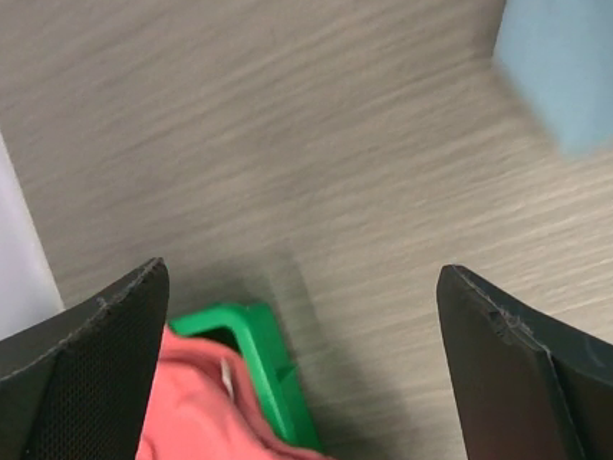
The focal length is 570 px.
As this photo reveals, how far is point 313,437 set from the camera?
0.410 meters

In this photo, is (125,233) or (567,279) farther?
(125,233)

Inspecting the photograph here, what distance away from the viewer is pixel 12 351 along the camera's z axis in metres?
0.091

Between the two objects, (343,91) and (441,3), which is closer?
(441,3)

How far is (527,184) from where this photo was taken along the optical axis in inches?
13.21

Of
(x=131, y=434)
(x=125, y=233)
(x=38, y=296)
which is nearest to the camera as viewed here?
(x=131, y=434)

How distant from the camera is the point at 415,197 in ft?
1.188

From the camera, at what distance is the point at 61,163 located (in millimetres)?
462

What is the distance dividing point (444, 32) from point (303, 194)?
0.140 metres

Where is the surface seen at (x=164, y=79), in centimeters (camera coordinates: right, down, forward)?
(-10.5, -11.1, 41.3)

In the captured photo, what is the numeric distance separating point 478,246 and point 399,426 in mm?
140

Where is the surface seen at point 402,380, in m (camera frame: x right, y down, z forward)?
(0.066, 0.102, 0.389)

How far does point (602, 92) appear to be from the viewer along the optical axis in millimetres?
311

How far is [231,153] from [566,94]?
0.222 meters

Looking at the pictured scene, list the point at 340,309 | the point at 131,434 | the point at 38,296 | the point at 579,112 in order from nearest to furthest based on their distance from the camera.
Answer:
the point at 131,434 < the point at 579,112 < the point at 340,309 < the point at 38,296

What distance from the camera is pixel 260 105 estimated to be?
389 millimetres

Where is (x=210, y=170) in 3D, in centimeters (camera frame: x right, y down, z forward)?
(-7.0, -4.4, 41.3)

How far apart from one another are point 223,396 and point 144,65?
0.800 ft

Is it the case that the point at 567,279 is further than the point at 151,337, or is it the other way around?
the point at 567,279

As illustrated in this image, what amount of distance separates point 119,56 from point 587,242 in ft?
1.151

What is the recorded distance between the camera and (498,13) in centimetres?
32.3

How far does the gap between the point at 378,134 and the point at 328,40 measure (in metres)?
0.070

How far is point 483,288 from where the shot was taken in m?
0.123
